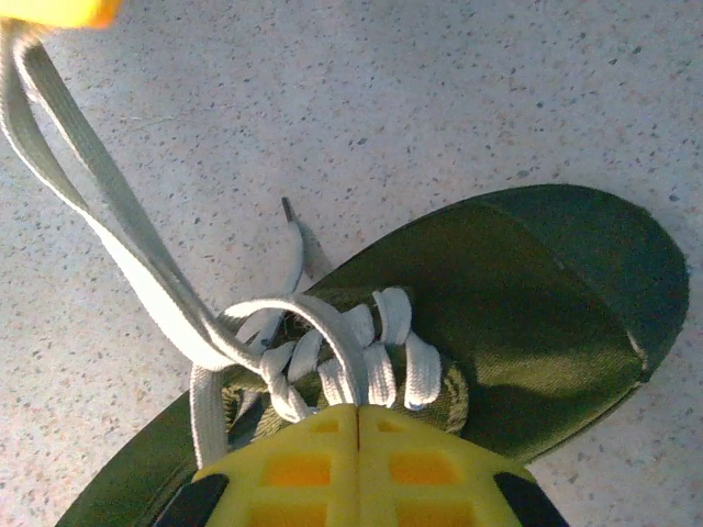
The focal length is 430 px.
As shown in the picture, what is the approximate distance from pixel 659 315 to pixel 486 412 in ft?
0.216

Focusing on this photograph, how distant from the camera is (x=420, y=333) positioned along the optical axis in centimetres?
14.7

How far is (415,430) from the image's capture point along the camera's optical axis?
0.252 feet

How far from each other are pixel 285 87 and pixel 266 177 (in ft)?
0.201

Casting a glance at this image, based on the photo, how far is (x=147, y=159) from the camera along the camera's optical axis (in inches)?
10.81

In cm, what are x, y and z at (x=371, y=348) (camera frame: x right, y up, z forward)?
(0.6, -2.4, 12.7)

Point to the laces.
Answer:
(374, 368)

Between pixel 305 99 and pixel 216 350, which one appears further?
pixel 305 99

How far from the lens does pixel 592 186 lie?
7.70 inches

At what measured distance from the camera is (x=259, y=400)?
0.138 m

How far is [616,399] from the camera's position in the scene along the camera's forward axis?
0.465 ft

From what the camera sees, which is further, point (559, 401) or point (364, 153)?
point (364, 153)

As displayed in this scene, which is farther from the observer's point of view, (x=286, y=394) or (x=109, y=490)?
(x=109, y=490)

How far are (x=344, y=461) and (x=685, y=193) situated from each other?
0.646 feet

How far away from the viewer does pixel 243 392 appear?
0.459 ft

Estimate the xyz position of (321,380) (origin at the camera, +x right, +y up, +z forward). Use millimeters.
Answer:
(-9, -32, 121)

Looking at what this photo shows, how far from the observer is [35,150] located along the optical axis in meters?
0.091
